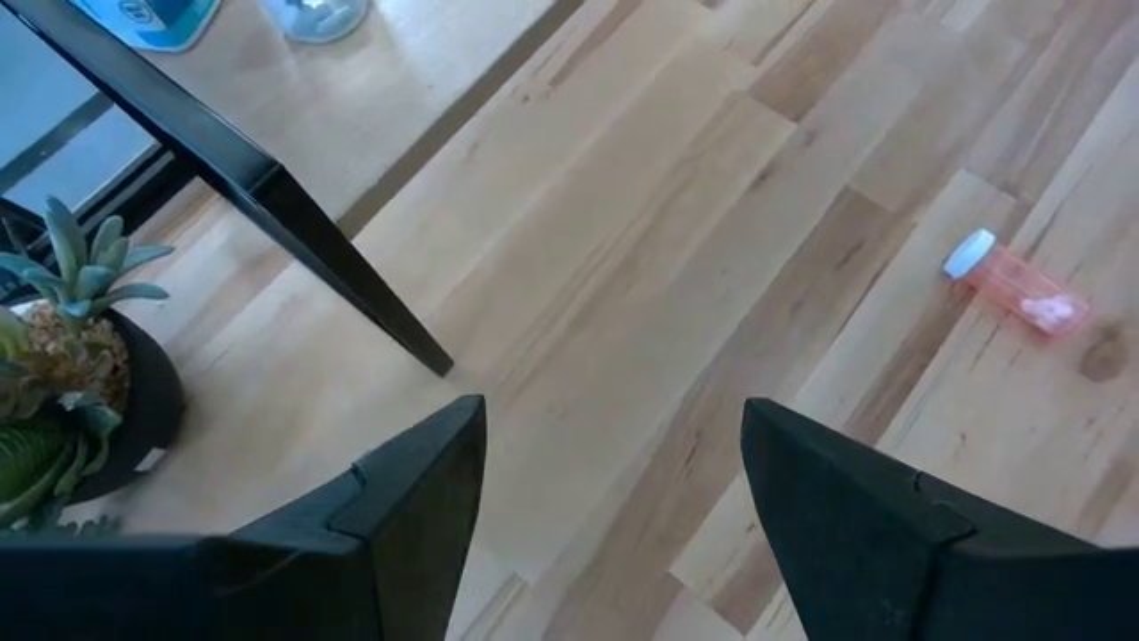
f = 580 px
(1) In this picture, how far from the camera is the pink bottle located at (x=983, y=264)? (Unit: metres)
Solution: Maybe 0.296 m.
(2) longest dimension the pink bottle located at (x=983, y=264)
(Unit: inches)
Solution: Around 2.8 in, longest side.
